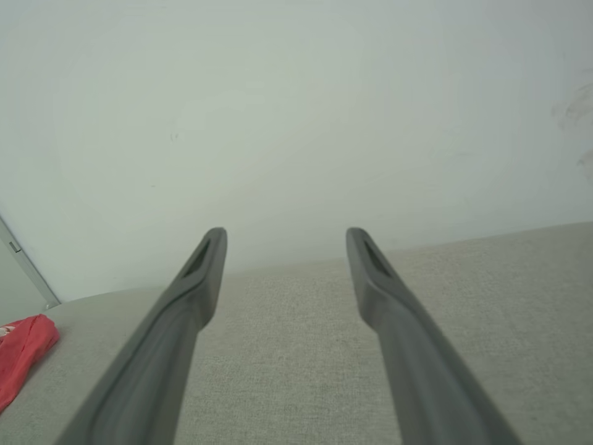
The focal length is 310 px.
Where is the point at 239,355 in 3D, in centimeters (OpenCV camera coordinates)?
(-6.3, 14.7, 33.0)

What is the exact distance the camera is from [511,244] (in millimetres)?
402

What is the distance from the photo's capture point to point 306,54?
0.526 metres

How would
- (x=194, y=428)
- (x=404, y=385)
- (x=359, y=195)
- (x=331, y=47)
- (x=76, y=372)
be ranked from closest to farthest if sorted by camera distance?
(x=404, y=385)
(x=194, y=428)
(x=76, y=372)
(x=331, y=47)
(x=359, y=195)

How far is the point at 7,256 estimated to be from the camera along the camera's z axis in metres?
0.815

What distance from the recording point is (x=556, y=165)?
0.538 metres

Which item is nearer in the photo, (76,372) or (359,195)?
(76,372)

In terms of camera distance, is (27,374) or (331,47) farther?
(331,47)

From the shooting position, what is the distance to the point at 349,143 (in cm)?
57.9

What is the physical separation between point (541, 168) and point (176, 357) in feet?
2.226

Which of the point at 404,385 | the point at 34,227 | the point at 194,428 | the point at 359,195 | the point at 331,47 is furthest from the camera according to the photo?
the point at 34,227

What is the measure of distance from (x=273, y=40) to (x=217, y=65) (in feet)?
0.382

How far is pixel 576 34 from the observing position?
45.2 centimetres

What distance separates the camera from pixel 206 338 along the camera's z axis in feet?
1.219

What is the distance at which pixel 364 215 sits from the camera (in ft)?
2.085

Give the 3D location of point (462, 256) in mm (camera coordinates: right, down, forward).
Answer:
(216, 44, 400)

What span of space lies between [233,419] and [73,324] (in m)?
0.415

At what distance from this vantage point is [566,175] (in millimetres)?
542

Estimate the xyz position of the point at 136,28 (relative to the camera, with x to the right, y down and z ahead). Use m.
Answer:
(-0.310, -0.376, 0.552)

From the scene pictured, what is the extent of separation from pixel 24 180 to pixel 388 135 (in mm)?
914

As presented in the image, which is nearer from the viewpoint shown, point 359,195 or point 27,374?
point 27,374

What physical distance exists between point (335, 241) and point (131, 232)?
0.519 m

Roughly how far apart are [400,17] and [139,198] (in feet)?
2.149
